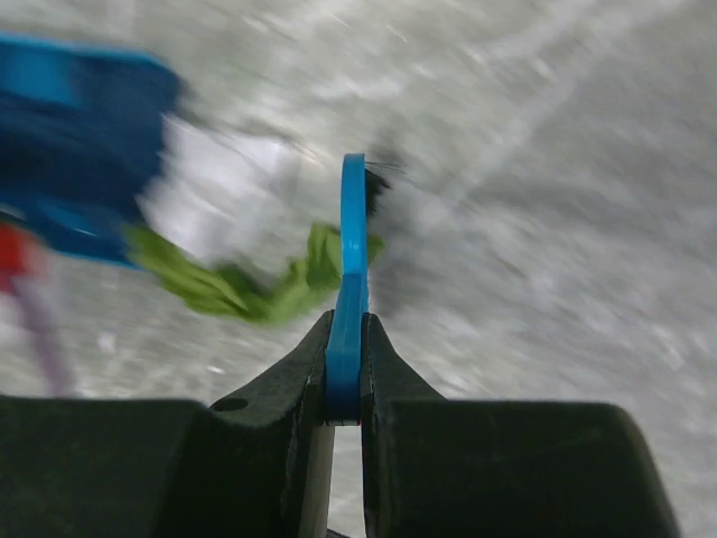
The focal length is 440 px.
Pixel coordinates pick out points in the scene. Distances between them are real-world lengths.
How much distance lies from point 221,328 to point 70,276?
0.114 m

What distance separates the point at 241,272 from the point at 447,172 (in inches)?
5.47

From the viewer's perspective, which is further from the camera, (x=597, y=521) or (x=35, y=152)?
(x=35, y=152)

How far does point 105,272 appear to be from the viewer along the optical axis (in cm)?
29.5

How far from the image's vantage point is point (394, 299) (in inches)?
10.25

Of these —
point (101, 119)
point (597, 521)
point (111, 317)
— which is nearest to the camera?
point (597, 521)

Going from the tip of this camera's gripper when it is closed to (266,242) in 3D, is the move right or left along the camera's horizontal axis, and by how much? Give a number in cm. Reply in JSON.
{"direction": "left", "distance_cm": 5.4}

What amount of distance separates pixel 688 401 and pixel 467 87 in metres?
0.221

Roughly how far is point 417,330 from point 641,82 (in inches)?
6.56

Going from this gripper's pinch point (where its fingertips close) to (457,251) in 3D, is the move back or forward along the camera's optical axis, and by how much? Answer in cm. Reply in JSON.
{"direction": "forward", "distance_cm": 8.9}

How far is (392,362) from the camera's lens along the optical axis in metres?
0.095

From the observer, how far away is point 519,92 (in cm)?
19.7

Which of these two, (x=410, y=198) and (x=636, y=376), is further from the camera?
(x=636, y=376)

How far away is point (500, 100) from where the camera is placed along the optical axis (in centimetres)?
20.0

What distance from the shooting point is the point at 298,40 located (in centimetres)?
20.4

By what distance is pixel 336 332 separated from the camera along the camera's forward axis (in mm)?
115

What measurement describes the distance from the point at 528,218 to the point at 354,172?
10.3cm

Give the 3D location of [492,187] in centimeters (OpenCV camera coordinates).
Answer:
(6.2, -3.9, 21.9)

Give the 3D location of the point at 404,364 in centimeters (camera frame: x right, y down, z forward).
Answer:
(0.8, 2.1, 9.4)

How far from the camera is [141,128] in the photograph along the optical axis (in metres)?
0.239

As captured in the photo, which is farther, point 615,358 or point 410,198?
point 615,358

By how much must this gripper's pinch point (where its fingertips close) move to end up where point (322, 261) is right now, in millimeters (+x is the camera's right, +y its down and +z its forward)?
(-20, -21, 102)

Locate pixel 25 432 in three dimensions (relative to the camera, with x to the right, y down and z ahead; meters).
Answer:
(-0.025, 0.012, 0.032)

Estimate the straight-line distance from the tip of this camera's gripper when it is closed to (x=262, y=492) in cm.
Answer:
9.7

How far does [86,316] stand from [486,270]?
11.17 inches

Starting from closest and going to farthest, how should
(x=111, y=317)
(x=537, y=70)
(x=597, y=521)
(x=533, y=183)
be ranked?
1. (x=597, y=521)
2. (x=537, y=70)
3. (x=533, y=183)
4. (x=111, y=317)

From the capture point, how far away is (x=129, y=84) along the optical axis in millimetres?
229
